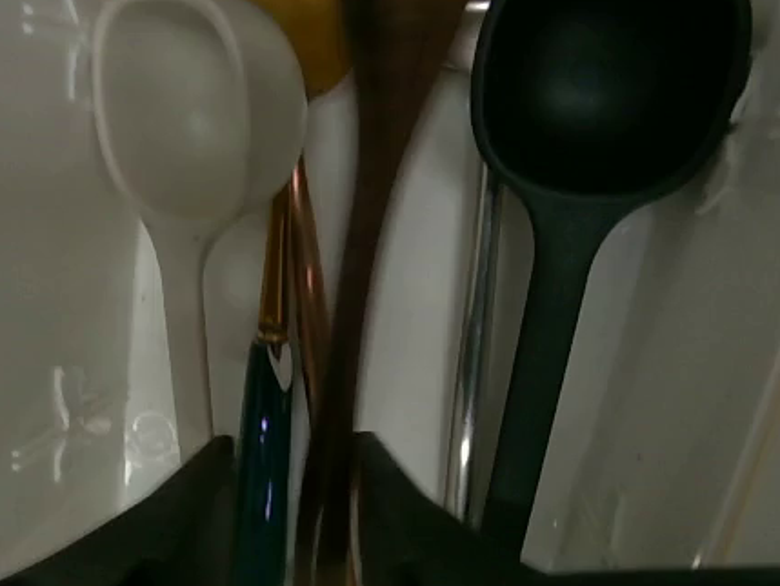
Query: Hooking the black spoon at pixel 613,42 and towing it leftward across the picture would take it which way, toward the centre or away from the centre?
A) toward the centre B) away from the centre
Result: A
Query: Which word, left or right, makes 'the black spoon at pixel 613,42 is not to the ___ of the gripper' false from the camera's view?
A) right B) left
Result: A
